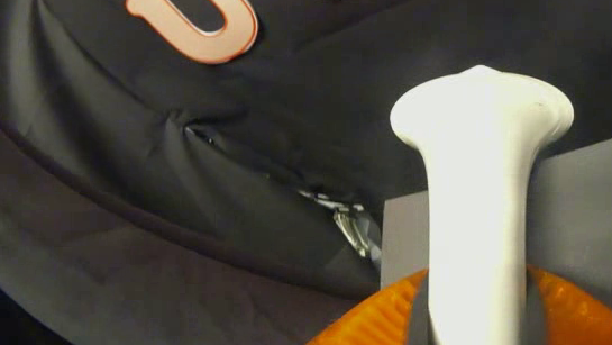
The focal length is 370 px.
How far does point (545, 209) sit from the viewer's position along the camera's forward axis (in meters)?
0.16

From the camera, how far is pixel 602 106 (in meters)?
0.61

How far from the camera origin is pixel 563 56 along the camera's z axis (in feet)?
1.86

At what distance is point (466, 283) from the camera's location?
107mm

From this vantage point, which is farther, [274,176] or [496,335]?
[274,176]

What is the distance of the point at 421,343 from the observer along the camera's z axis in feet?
0.31

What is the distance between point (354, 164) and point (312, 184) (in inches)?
11.05

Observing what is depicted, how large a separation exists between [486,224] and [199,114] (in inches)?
51.22

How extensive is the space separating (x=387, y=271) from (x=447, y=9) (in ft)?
1.94

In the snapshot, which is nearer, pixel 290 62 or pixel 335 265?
pixel 290 62

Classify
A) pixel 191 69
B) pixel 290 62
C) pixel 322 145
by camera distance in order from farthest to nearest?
pixel 322 145 > pixel 191 69 > pixel 290 62

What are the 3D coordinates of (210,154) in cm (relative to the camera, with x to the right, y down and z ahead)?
(-36.8, -6.3, 136.4)

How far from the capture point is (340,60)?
79.6cm

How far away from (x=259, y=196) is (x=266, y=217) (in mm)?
90

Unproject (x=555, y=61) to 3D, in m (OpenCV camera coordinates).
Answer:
(0.491, -0.261, 0.585)

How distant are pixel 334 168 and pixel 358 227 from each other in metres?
0.29

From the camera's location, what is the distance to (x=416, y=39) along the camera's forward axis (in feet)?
2.21

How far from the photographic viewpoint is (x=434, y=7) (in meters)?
0.59

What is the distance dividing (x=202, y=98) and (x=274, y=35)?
0.49 metres

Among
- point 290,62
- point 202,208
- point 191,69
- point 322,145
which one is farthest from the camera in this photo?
point 202,208

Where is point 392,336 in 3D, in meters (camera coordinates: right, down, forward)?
(0.020, 0.057, 0.100)

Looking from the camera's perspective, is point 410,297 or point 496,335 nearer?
point 496,335

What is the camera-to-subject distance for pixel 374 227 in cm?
136.8
